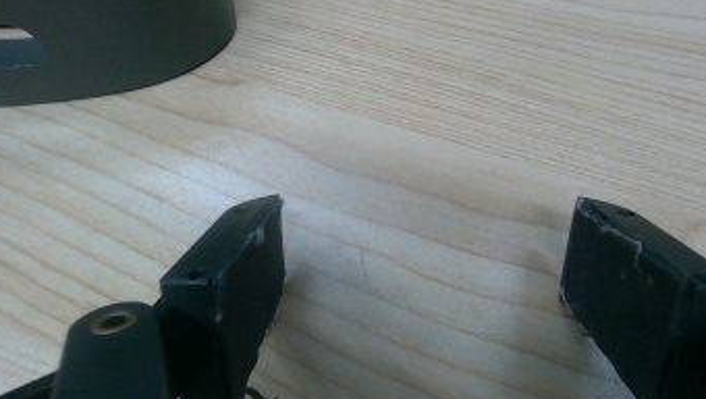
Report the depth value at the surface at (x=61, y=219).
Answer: 6.4 inches
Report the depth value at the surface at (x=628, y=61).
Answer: 6.9 inches
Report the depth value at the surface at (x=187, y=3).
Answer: 6.8 inches
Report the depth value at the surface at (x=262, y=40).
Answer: 7.8 inches
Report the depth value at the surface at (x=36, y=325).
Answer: 5.7 inches
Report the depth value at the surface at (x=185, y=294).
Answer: 2.7 inches
